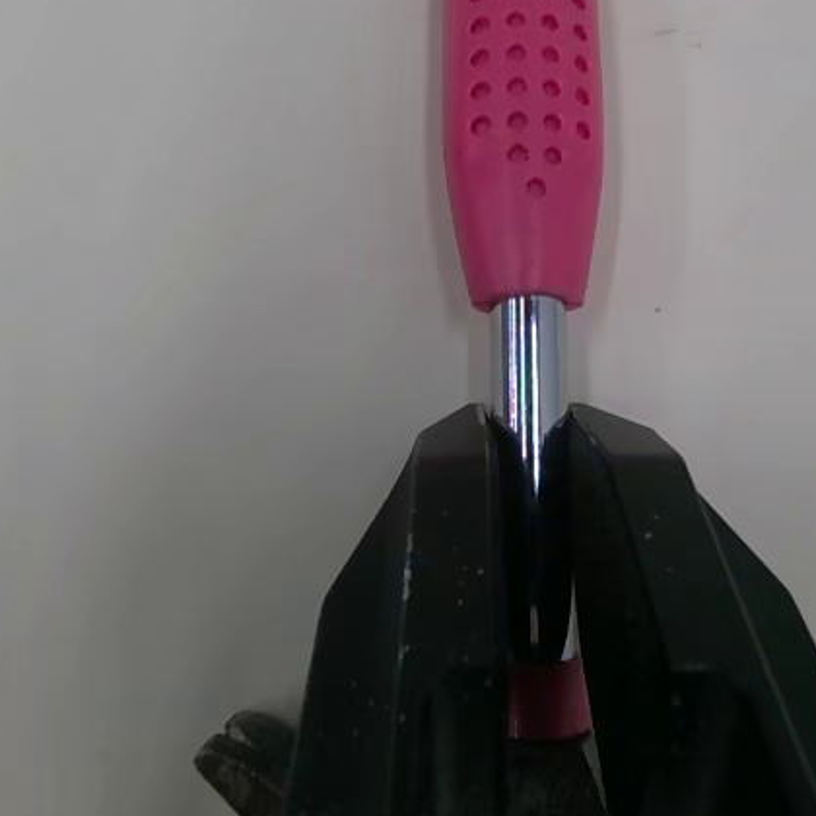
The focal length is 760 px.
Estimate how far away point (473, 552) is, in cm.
6.4
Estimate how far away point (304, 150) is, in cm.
10.8
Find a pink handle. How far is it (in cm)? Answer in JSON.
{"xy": [521, 135], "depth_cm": 9.9}
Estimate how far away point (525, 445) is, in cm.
9.3
